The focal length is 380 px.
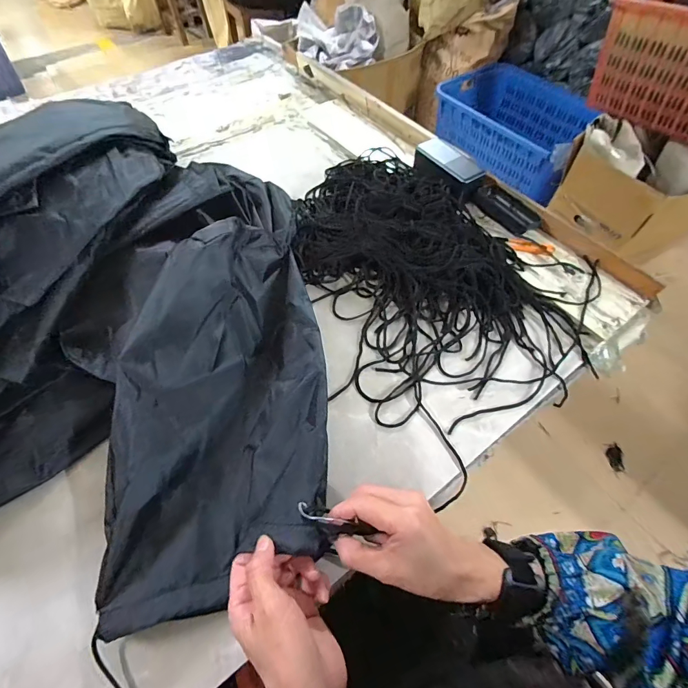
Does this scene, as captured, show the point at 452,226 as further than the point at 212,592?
Yes

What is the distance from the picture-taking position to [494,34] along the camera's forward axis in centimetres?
152.4

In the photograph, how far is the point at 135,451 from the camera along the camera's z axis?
38.8cm

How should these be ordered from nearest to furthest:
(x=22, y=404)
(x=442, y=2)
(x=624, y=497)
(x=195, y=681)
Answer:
(x=195, y=681) < (x=22, y=404) < (x=624, y=497) < (x=442, y=2)

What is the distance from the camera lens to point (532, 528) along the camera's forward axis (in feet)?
3.25

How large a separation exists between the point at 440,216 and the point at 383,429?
338 mm

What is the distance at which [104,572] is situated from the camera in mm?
347

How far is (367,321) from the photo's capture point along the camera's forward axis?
1.755 ft

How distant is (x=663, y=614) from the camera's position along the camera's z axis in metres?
0.28

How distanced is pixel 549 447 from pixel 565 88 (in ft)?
4.73

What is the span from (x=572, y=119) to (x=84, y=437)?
1.97 m

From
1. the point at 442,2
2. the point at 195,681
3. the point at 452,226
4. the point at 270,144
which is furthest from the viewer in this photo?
the point at 442,2

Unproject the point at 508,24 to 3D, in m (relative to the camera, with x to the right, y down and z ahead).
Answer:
(0.653, -1.265, 1.492)

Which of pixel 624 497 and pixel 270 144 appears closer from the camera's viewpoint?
pixel 270 144

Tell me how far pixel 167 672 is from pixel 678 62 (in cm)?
161.9

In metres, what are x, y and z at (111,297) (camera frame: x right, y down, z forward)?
(-0.317, -0.064, 0.514)

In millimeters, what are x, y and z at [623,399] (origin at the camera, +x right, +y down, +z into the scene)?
(859, 172, 1158)

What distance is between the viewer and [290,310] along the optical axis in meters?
0.48

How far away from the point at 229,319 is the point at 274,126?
56.7cm

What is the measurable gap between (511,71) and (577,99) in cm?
33.8

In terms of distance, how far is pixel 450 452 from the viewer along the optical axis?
1.432 ft

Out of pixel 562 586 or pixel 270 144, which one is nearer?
pixel 562 586

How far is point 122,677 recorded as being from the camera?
334 mm
